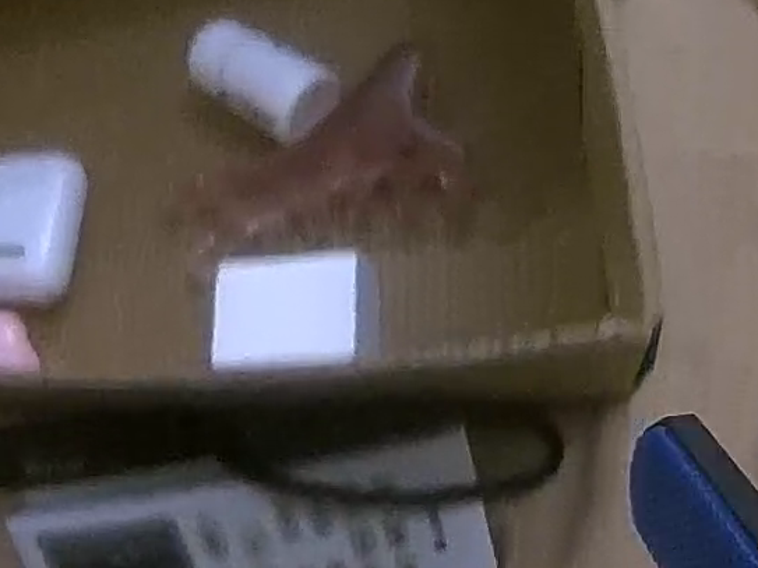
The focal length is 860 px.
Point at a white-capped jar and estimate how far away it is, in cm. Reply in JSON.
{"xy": [236, 64], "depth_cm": 27.4}
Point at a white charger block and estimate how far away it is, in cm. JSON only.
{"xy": [275, 310], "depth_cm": 23.3}
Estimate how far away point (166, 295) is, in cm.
27.5
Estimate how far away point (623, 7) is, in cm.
27.6
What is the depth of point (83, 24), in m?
0.341
